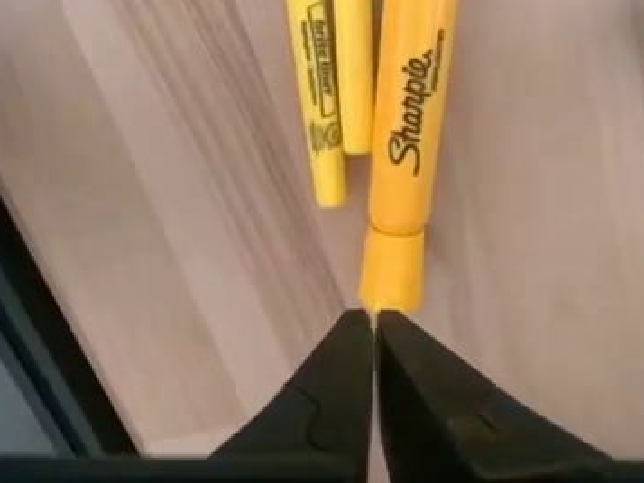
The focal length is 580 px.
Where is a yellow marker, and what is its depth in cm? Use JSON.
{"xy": [392, 274], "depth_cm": 16.2}
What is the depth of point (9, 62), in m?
0.169
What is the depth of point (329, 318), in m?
0.186
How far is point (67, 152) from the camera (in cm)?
17.7
